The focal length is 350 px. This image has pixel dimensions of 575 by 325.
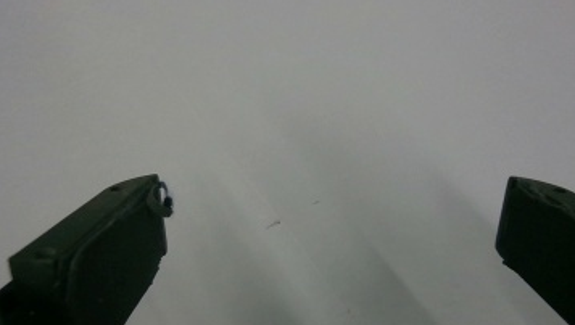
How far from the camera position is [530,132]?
15.7 cm

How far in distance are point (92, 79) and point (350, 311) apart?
6.44 inches

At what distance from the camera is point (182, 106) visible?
0.169 m

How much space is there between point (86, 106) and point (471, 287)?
185 mm

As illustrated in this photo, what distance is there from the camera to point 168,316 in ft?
0.402

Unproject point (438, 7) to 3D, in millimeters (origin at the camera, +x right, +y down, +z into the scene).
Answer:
(89, -91, 203)

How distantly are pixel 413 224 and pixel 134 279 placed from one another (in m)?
0.102

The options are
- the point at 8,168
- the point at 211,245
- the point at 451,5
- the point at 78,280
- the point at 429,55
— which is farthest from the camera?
the point at 451,5

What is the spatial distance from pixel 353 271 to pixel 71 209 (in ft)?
0.374

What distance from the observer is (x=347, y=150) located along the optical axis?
154mm

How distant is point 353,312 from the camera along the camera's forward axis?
0.121 metres

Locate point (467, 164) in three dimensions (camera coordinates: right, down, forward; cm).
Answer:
(7.9, 0.1, 14.9)

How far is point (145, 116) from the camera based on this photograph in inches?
6.57

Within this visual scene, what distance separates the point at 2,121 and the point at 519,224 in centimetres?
21.1

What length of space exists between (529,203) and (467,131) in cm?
8.7

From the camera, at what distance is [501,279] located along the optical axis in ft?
0.409

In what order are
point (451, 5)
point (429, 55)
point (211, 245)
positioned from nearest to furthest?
point (211, 245) → point (429, 55) → point (451, 5)

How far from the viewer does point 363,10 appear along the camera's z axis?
202 millimetres

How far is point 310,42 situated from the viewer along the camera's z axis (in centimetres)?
18.9

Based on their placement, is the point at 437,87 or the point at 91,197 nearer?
the point at 91,197

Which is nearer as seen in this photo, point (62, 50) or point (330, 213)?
point (330, 213)

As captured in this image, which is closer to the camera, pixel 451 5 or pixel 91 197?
pixel 91 197

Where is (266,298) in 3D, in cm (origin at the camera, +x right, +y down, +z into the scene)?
(-0.7, 4.9, 12.4)
